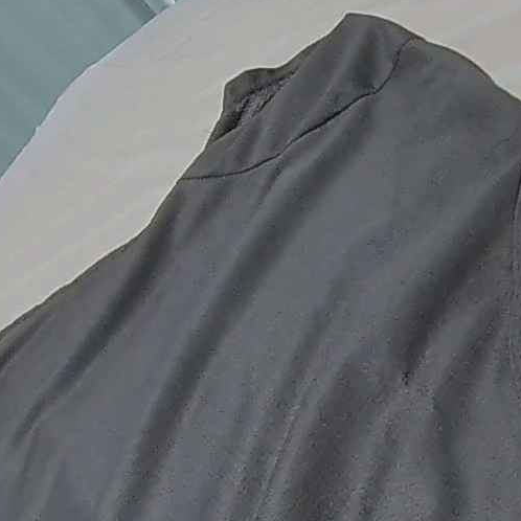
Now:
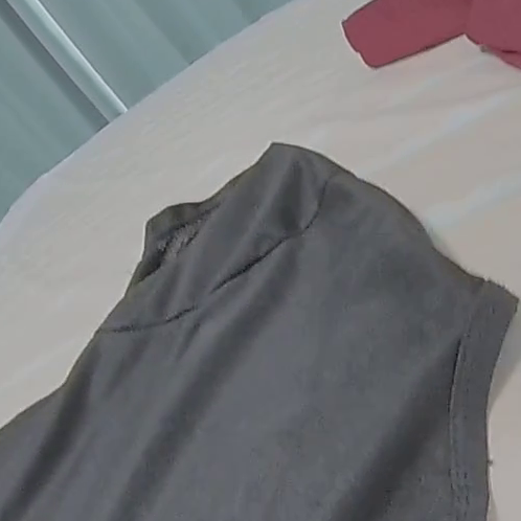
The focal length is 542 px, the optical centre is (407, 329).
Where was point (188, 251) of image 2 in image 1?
[267, 109]
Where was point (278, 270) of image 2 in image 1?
[356, 120]
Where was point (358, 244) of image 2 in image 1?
[433, 94]
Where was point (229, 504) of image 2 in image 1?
[316, 302]
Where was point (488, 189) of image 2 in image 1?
out of view
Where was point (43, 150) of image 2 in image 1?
[89, 43]
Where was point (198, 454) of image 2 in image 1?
[284, 268]
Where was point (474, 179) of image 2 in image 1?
out of view
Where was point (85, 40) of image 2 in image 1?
out of view
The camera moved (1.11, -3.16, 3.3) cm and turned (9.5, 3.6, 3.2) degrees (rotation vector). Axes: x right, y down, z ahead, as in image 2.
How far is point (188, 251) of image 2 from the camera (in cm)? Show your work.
Match in image 1: (267, 109)
Lens distortion: too large to triangulate
Depth by eye ≈ 27.7 cm
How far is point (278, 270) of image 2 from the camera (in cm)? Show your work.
Match in image 1: (356, 120)
Lens distortion: too large to triangulate
Depth by eye ≈ 24.1 cm
